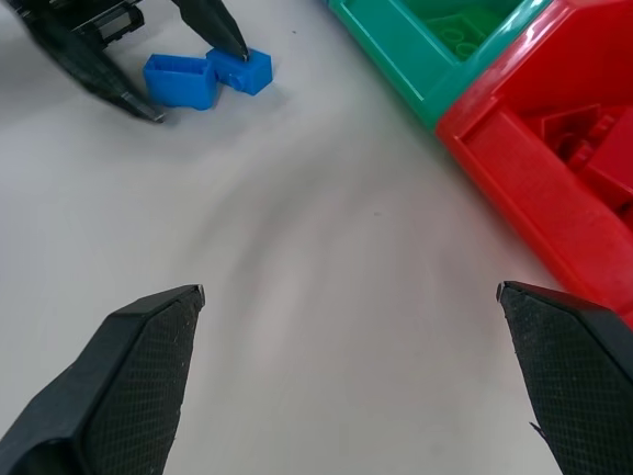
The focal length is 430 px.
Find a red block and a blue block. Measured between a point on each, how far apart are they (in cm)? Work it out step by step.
Red block: at (618, 170), depth ≈ 15.6 cm
Blue block: at (179, 81), depth ≈ 21.2 cm
Difference in the image plane ≈ 18.8 cm
Depth difference = 21.2 - 15.6 = 5.6 cm
Total distance = √(difference in the image plane² + depth difference²) = √(18.8² + 5.6²) = 19.6 cm
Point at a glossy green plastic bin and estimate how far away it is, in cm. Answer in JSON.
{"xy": [432, 46], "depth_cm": 19.8}
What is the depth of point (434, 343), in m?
0.168
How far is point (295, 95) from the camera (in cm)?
25.1
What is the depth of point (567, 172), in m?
0.160
